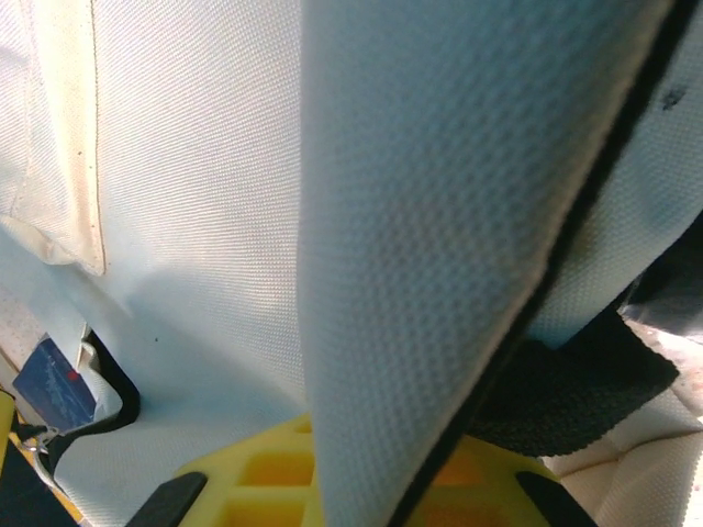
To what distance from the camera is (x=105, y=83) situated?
144mm

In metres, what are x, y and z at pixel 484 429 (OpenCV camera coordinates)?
(0.024, 0.030, 0.079)

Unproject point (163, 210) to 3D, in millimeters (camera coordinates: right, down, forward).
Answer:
(-67, -20, 150)

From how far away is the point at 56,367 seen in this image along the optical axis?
1.060 feet

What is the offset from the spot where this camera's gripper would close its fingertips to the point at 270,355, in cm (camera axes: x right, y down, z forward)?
(-2.9, -0.5, 5.1)

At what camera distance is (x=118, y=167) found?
15.8cm

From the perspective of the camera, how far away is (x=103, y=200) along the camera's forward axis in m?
0.172

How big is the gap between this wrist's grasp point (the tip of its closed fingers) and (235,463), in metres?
0.033

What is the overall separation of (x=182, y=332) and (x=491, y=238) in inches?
6.07

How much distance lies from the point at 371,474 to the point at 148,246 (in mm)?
144

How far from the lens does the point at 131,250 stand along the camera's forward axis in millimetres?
176

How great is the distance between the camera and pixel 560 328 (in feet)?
0.256

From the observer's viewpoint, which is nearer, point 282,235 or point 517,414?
point 517,414

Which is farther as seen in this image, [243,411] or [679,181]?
[243,411]

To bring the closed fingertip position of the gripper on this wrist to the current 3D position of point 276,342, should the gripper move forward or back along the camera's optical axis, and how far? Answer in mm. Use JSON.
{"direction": "forward", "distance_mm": 47}

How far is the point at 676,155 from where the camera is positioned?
6.8cm

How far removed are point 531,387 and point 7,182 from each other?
22.4cm

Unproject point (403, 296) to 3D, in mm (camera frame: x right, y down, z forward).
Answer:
(6, 3, 50)

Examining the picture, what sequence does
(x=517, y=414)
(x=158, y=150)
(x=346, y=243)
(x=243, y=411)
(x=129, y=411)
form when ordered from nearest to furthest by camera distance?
(x=346, y=243)
(x=517, y=414)
(x=158, y=150)
(x=243, y=411)
(x=129, y=411)

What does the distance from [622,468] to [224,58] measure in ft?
0.489

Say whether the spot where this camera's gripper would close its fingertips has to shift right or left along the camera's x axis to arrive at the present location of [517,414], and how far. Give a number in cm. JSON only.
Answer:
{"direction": "right", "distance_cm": 2.8}

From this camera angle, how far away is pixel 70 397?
0.332 metres

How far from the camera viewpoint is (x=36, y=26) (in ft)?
0.472

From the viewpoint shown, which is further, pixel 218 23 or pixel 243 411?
pixel 243 411

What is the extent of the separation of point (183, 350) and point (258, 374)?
43 mm

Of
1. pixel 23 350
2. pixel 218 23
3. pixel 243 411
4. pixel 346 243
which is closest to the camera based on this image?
pixel 346 243

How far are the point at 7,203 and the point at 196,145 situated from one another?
0.128m
